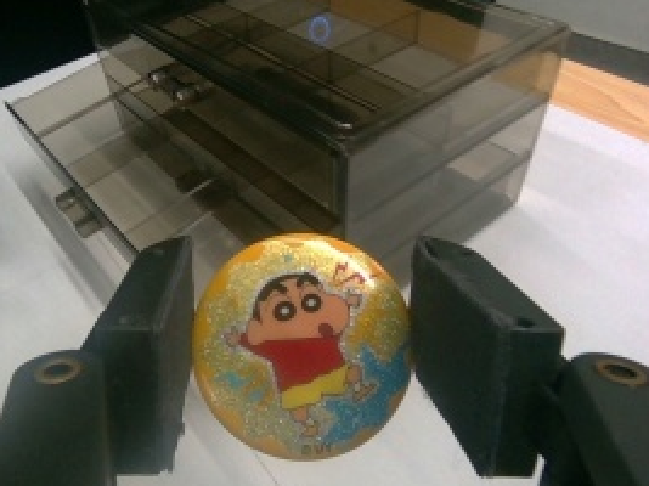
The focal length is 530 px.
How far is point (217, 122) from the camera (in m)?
0.245
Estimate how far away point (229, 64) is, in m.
0.230
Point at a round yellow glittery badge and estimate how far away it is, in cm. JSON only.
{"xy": [302, 360], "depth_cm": 8.7}
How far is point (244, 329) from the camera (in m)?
0.088
